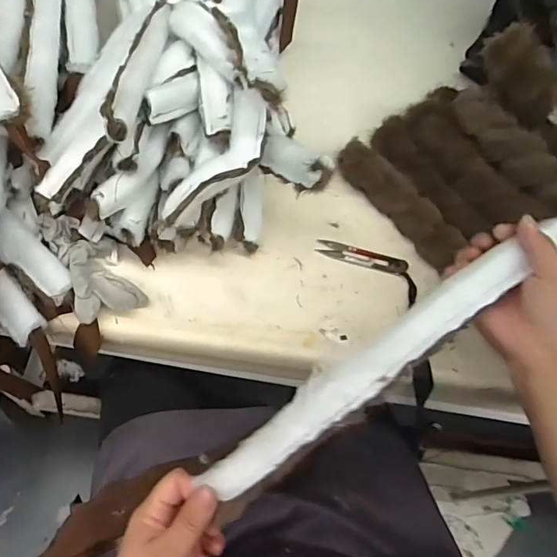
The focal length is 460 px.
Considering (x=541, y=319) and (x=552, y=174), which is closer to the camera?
(x=541, y=319)

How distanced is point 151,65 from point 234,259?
221 mm

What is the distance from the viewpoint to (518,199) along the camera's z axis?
1.729 ft

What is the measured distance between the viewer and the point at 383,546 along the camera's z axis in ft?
1.668

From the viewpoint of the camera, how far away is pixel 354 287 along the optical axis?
529mm

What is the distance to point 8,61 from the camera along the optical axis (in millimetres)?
443

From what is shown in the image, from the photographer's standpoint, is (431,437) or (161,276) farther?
(431,437)

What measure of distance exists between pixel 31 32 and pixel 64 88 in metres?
0.063

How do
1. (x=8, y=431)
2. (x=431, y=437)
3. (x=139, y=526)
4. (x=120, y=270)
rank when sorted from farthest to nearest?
(x=431, y=437), (x=8, y=431), (x=120, y=270), (x=139, y=526)

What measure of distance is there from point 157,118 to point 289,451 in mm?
329

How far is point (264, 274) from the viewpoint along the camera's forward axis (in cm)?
52.4

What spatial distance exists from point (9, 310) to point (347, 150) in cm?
43.0

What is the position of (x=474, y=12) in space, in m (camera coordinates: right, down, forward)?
(0.288, -0.404, 0.772)

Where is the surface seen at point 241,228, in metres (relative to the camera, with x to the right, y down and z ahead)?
(-0.045, -0.055, 0.510)

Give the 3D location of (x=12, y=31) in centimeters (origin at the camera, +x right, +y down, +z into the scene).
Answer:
(-28.4, -26.3, 45.5)

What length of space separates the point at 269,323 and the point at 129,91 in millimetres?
265

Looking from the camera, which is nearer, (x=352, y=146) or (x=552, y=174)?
(x=552, y=174)

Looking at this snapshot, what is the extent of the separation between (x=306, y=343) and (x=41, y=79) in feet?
1.298

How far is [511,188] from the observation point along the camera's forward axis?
541 millimetres

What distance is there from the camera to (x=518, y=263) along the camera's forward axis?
439mm

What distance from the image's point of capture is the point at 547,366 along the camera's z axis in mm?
416

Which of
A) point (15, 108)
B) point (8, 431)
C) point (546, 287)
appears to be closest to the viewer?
point (15, 108)

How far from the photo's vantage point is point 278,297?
0.512m
